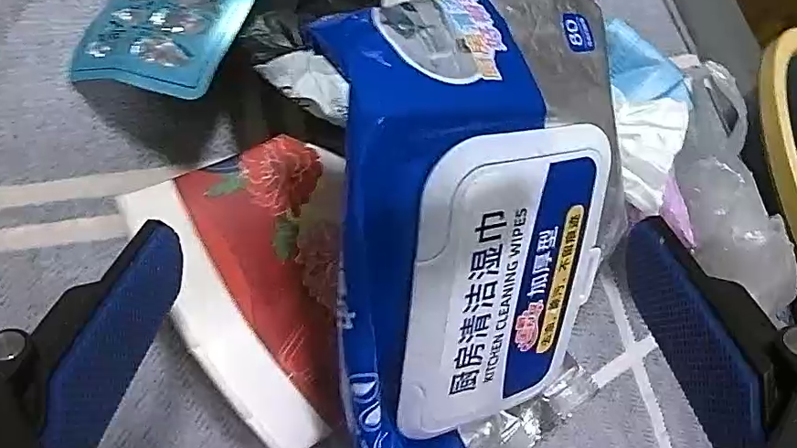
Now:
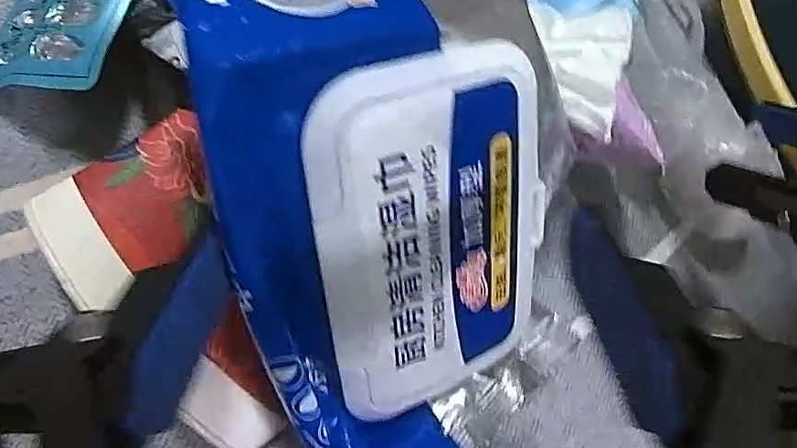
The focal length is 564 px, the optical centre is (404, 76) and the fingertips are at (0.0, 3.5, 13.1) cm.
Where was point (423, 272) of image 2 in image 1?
[492, 314]
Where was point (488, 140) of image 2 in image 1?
[567, 208]
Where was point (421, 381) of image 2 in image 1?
[465, 409]
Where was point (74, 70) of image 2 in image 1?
[180, 78]
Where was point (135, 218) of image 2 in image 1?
[232, 229]
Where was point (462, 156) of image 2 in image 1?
[544, 219]
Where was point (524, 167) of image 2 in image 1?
[588, 234]
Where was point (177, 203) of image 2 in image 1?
[272, 221]
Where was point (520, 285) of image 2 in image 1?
[562, 335]
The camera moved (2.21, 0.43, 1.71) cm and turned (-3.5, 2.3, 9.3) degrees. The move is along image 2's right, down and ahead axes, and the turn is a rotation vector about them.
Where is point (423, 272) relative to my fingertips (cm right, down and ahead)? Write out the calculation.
Same point in image 1: (492, 314)
Lens distortion: too large to triangulate
Depth: about 12.4 cm
Right of the camera: about 0.4 cm
Down from the camera: about 4.5 cm
From the fingertips = (right, down, depth) - fingertips = (0.4, 4.5, 12.4) - (0.0, 3.5, 13.1) = (0.4, 1.0, -0.7) cm
Between the fingers? yes
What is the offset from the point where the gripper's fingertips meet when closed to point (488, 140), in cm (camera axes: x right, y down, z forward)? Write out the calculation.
Same point in image 1: (567, 208)
Lens distortion: too large to triangulate
Depth: about 12.8 cm
Right of the camera = (x - centre x) * depth / focal length = (488 - 404) * 12.8 / 564 = 1.9 cm
Down from the camera = (y - centre y) * depth / focal length = (140 - 76) * 12.8 / 564 = 1.5 cm
From the fingertips = (right, down, depth) - fingertips = (1.9, 1.5, 12.8) - (0.0, 3.5, 13.1) = (1.9, -2.0, -0.3) cm
Between the fingers? no
